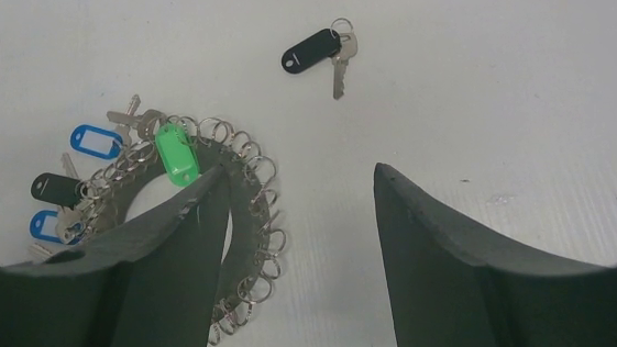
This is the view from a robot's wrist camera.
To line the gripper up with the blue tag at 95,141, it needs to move 16.6 centimetres left.
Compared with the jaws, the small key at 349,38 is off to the right.
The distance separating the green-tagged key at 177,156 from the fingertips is 18.7 centimetres.
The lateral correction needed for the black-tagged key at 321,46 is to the right.
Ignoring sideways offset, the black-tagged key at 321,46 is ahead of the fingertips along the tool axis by 16.7 centimetres.
